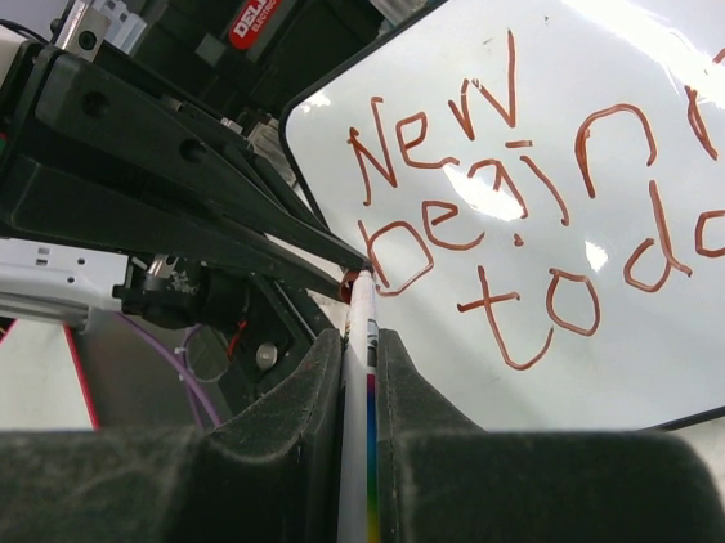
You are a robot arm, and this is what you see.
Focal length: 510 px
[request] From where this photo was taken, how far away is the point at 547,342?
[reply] ~12 inches
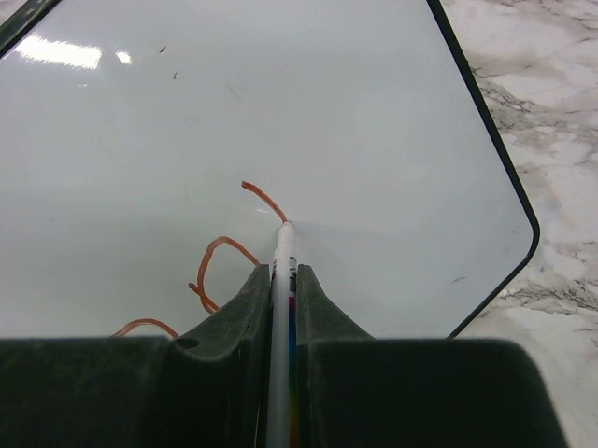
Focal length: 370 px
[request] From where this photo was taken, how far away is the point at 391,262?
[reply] ~9 inches
